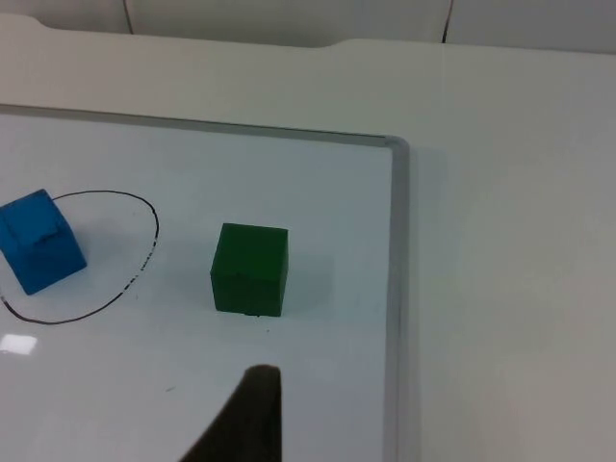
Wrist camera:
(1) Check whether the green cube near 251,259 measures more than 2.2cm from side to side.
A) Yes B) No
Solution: A)
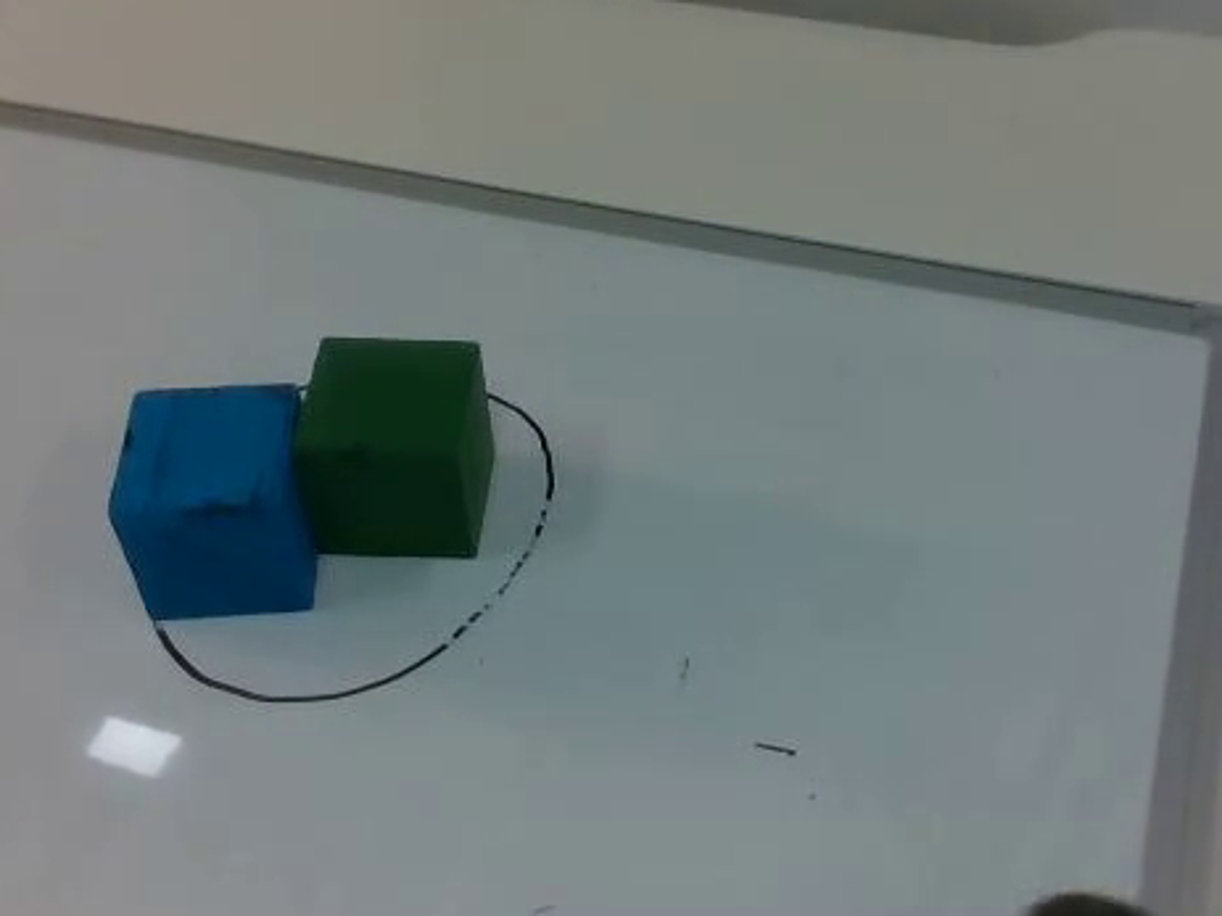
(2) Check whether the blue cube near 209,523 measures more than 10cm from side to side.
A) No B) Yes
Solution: A)
